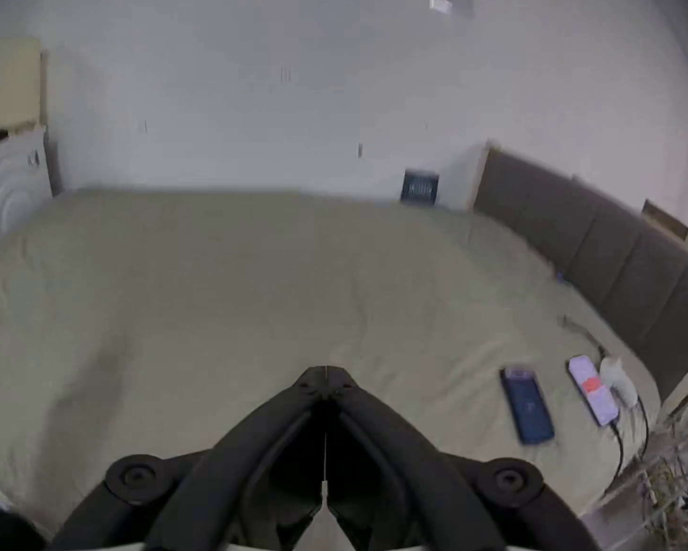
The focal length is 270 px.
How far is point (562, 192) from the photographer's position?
65.7 centimetres

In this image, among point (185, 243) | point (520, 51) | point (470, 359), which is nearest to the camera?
point (470, 359)

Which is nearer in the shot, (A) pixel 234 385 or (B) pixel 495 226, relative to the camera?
(A) pixel 234 385

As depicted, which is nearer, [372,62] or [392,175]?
[372,62]

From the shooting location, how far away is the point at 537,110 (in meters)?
0.991

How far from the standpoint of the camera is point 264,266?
22.70 inches

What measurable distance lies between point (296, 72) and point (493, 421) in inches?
47.22

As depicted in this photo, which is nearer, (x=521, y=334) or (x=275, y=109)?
(x=521, y=334)

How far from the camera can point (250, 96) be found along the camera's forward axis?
0.862 m

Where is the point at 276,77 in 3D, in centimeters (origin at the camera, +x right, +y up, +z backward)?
(-25.9, 76.6, -83.5)

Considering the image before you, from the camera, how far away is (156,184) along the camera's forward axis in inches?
39.06

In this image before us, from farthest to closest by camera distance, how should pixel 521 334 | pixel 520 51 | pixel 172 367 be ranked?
pixel 520 51 > pixel 521 334 > pixel 172 367

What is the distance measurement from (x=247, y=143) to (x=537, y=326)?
3.811 feet

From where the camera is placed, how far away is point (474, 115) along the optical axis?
1005mm

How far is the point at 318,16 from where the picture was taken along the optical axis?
70.7 centimetres

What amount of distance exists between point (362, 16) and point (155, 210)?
1.076 metres

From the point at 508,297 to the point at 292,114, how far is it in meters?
0.990

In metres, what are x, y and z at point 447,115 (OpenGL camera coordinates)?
(0.472, 0.694, -1.000)

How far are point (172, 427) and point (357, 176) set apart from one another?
3.606ft

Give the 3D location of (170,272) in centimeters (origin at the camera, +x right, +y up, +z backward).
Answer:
(-37.1, 0.0, -49.9)

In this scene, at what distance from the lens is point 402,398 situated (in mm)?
365

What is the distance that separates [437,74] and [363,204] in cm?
67.0

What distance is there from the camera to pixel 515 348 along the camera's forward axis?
18.06 inches
